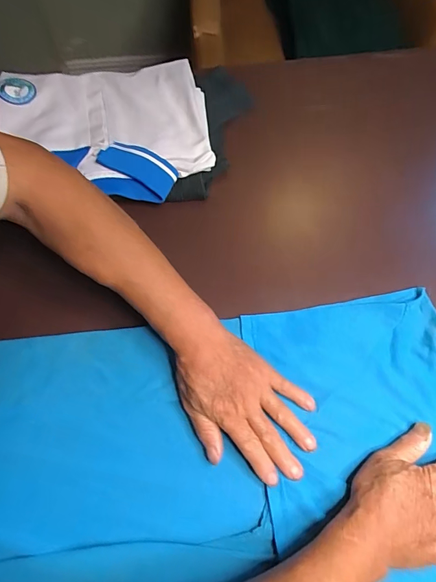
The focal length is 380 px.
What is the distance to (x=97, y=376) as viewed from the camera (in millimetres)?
453

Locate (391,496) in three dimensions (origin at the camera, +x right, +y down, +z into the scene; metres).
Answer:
(0.167, 0.198, 0.371)

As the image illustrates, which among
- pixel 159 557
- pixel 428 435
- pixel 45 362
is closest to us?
pixel 159 557

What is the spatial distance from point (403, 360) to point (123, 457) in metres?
0.346

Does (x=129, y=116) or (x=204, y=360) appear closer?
(x=204, y=360)

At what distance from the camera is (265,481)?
1.318 feet

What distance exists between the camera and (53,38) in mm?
1352

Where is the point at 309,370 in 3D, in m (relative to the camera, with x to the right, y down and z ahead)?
(0.109, 0.094, 0.458)

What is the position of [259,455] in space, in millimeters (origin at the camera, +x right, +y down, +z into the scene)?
(43, 172, 401)

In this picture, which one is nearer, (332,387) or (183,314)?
(183,314)

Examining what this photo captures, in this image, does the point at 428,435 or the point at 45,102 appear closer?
the point at 428,435

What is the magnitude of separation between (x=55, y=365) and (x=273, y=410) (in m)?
0.259

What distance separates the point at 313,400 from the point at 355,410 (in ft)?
0.165

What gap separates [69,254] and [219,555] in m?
0.333

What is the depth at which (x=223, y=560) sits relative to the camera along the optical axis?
0.377 m

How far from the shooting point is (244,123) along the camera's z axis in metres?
0.629

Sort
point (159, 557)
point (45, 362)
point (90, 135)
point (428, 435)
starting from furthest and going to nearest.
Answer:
1. point (90, 135)
2. point (45, 362)
3. point (428, 435)
4. point (159, 557)

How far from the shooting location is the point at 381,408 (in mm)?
445

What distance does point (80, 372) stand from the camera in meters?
0.454

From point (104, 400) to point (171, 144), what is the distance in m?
0.361

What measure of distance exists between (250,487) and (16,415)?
27.3cm

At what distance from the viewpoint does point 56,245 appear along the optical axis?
387 mm

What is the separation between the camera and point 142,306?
15.75 inches
